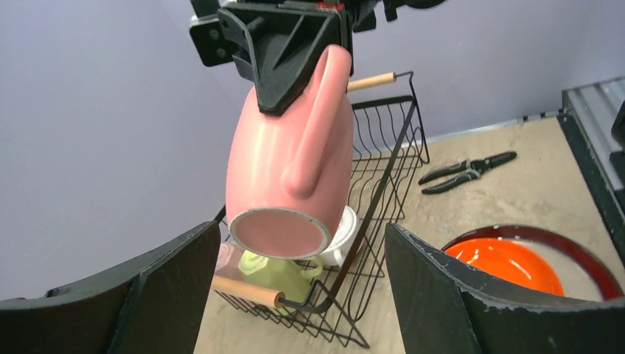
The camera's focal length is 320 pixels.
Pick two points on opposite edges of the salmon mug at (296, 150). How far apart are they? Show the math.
True size ≈ 7.3 cm
Opposite edges: (231, 145), (351, 155)
Apparent size = sqrt((351 - 231)^2 + (155 - 145)^2) = 120 px
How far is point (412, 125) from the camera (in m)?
0.74
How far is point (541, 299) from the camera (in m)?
0.07
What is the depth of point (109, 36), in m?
0.63
